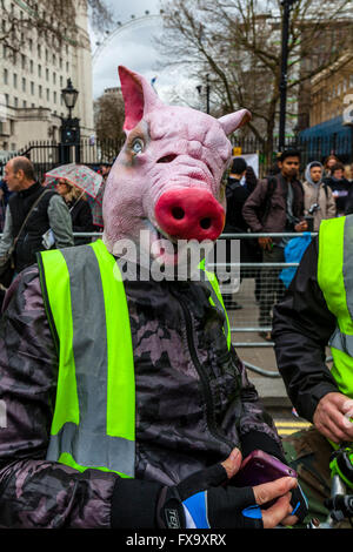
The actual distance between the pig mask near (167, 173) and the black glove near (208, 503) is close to 0.6 metres.
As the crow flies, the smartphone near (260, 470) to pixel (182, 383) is 0.2 metres.
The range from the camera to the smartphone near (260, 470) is 1.4 metres.
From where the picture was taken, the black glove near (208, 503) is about 1.3 metres away.
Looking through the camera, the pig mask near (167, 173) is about 1.4 metres away.
